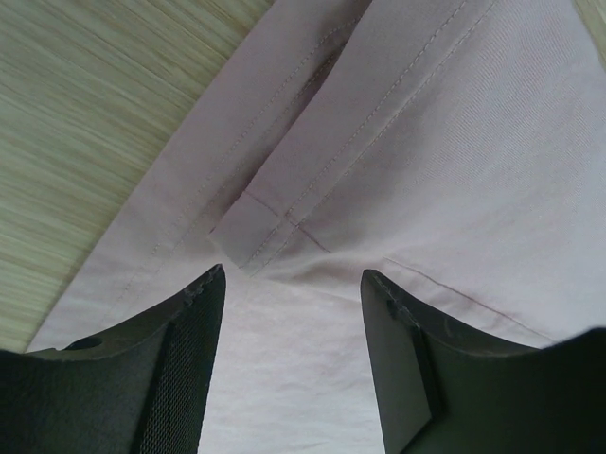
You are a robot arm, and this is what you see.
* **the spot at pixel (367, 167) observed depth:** 14.1 cm
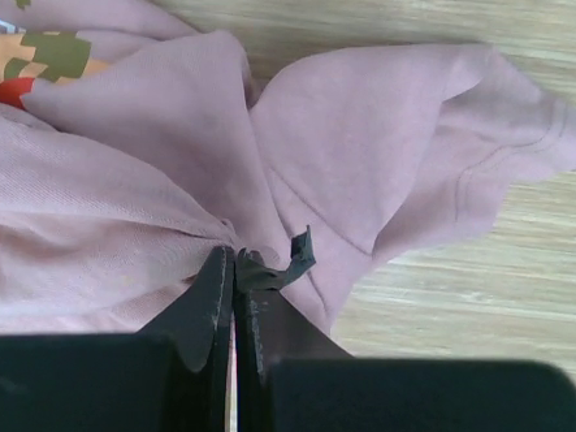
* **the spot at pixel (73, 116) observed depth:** 19.9 cm
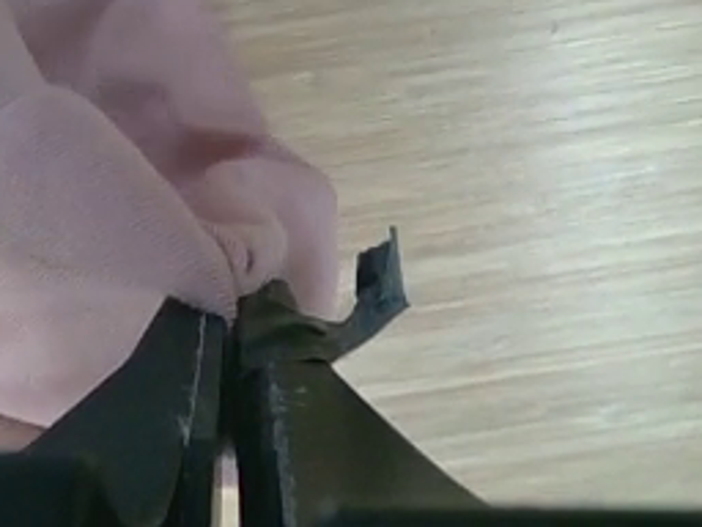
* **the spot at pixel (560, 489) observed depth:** 28.5 cm
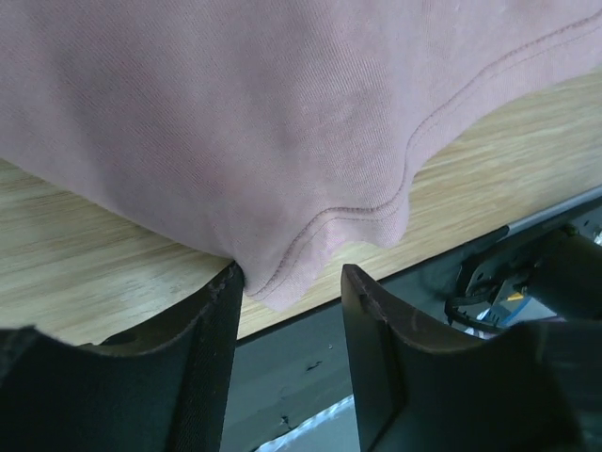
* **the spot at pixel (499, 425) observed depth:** 4.4 cm
